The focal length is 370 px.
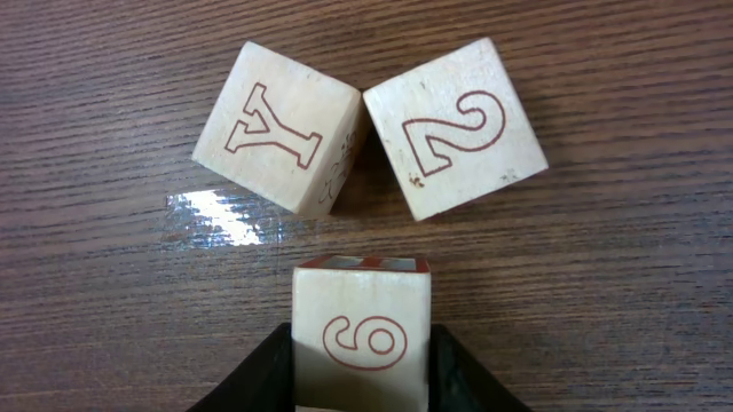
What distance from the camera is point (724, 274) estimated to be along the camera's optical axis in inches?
3.75

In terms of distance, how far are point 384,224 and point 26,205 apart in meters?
0.122

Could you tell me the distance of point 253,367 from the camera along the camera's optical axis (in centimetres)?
6.8

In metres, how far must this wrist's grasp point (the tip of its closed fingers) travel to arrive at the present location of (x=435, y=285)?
0.026

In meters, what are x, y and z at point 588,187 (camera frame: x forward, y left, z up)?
(0.101, -0.061, 0.005)

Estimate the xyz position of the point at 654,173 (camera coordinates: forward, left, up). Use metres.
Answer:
(0.098, -0.078, 0.008)

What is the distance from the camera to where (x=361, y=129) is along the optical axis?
9.5 cm

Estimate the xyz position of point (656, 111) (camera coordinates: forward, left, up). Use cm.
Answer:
(9.8, -7.9, 2.5)

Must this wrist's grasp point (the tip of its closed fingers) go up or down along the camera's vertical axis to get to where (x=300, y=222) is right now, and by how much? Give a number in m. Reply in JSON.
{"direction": "up", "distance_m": 0.030}

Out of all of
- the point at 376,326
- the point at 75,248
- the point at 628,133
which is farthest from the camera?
the point at 75,248

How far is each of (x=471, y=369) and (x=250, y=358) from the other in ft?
0.138

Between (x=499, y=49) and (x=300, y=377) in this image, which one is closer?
(x=300, y=377)

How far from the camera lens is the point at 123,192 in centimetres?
12.0

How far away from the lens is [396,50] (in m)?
0.109

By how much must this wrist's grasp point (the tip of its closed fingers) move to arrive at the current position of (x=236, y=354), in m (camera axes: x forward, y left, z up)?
(0.019, 0.039, -0.011)

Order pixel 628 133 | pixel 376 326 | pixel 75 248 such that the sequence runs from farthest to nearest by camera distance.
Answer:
1. pixel 75 248
2. pixel 628 133
3. pixel 376 326

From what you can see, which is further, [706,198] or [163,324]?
[163,324]

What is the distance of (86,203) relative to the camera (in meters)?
0.122

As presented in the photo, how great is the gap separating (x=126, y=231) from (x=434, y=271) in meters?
0.099

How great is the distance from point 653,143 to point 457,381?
84 mm

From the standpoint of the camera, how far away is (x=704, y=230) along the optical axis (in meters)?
0.096

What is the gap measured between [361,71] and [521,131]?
0.054 meters

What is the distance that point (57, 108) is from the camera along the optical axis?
0.125 metres

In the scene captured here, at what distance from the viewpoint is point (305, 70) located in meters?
0.081

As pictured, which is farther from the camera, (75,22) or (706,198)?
(75,22)

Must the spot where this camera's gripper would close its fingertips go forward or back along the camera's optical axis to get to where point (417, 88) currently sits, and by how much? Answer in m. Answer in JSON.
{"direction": "back", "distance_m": 0.017}

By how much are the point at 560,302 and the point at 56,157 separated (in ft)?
0.540
